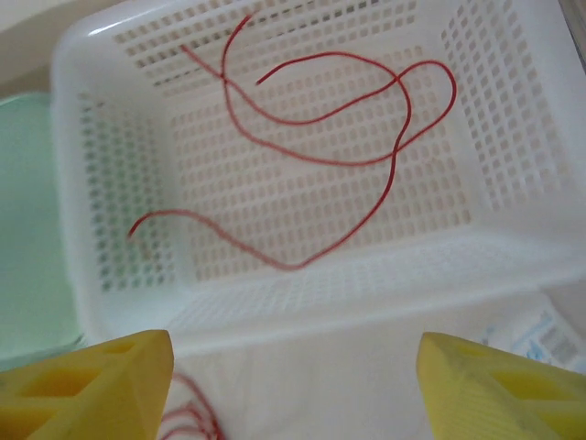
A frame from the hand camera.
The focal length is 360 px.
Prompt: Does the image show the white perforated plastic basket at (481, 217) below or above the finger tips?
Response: In the image, the white perforated plastic basket at (481, 217) is above the finger tips.

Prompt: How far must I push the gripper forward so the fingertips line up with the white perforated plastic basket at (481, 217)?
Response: Approx. 20.1cm.

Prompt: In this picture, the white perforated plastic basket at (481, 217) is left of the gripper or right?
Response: Right, as far as I can tell.

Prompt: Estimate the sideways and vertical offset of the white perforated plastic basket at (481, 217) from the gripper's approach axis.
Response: Move 15.6cm right and 6.1cm down.

